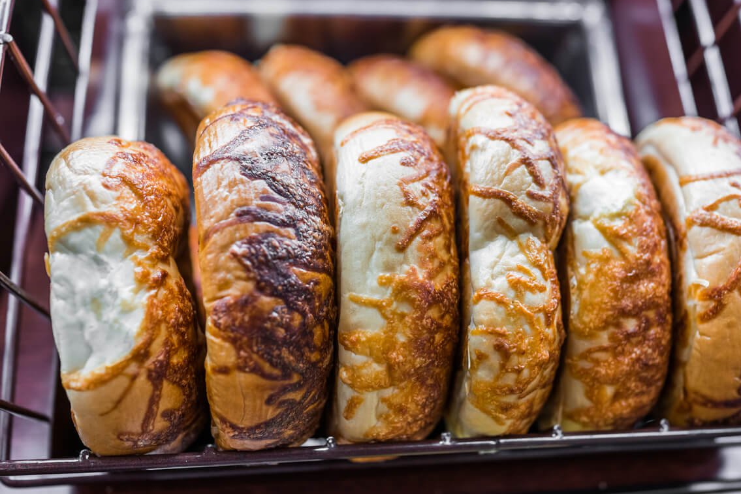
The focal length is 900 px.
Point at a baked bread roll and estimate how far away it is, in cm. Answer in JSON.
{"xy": [262, 277], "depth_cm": 28.1}
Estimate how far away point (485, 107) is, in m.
0.321
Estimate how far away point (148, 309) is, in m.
0.284
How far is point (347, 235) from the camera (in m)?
0.298
